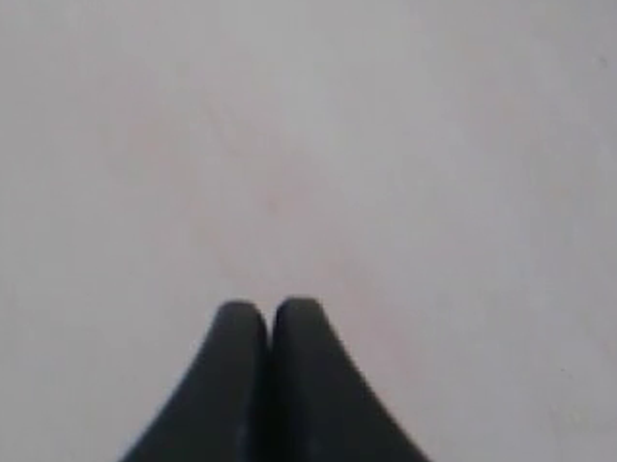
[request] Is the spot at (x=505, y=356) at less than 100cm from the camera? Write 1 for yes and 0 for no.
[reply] 1
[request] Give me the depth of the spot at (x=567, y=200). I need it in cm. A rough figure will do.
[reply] 49cm.
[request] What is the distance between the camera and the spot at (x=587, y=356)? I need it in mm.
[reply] 449mm.
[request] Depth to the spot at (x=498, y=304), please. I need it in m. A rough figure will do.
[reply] 0.45m.
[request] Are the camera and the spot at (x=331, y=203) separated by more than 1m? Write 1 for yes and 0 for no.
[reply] 0
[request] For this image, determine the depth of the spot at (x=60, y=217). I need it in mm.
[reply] 411mm.
